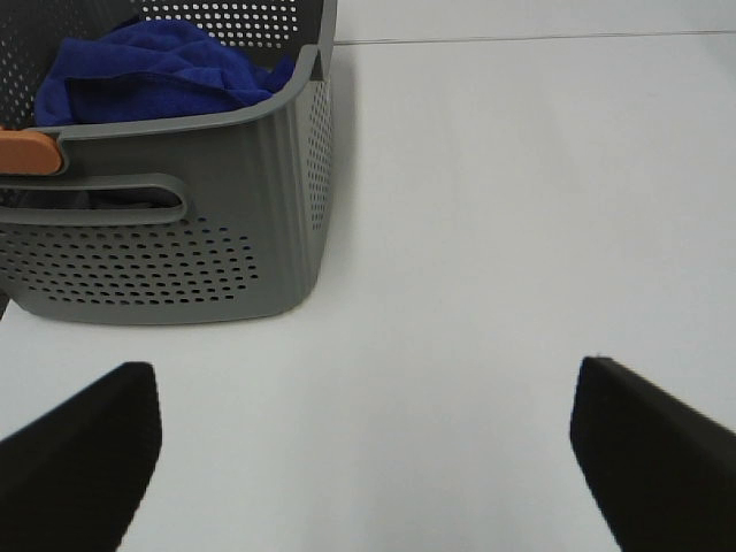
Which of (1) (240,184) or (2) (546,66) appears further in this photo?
(2) (546,66)

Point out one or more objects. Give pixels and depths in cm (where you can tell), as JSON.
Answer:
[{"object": "deep blue towel", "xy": [151, 70]}, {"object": "grey perforated basket", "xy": [184, 248], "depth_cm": 35.2}]

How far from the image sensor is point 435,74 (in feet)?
2.125

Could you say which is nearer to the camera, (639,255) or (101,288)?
(101,288)

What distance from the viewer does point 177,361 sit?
40.6 cm

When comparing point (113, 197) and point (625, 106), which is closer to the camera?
point (113, 197)

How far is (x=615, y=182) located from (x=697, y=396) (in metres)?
0.214

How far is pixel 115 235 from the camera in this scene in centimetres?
33.9

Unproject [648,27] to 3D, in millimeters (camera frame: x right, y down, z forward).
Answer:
(352, -279, 714)

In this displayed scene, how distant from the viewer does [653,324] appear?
424 millimetres

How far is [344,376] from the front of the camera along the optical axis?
0.397 metres

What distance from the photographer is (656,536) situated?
9.3 cm

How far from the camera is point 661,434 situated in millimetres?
91

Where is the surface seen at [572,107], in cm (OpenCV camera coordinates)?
(21.9, -15.2, 60.5)

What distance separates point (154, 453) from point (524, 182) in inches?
18.34

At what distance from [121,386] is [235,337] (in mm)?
323

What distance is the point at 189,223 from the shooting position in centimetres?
33.4

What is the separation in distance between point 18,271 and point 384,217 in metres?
0.277
